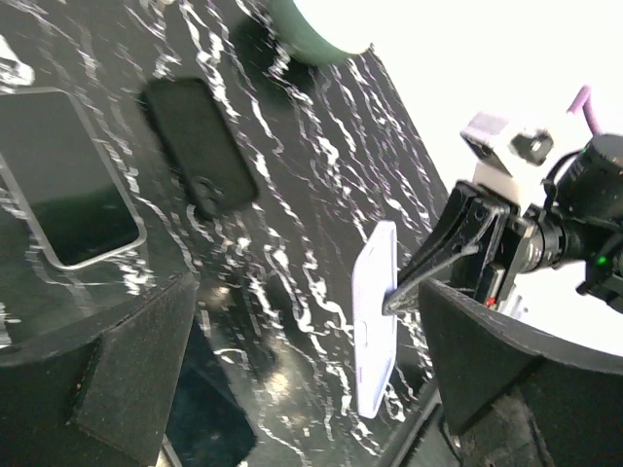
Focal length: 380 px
Operator: I'd like the distance from the camera to the point at column 60, row 425. [cm] A rough figure will do. Number only.
Robot: 7
Operator: Which object, the point at column 420, row 399 or the point at column 236, row 266, has more distance to the camera?
Robot: point at column 420, row 399
Operator: Depth order question: does the point at column 412, row 191 come after the point at column 587, row 264 going away from the camera?
Robot: Yes
Operator: Camera distance of the point at column 301, row 237, in cm? A rough figure will do. Number only.
Robot: 45
Operator: The point at column 140, row 360 — depth, in cm? A rough figure will do. Number only.
Robot: 10
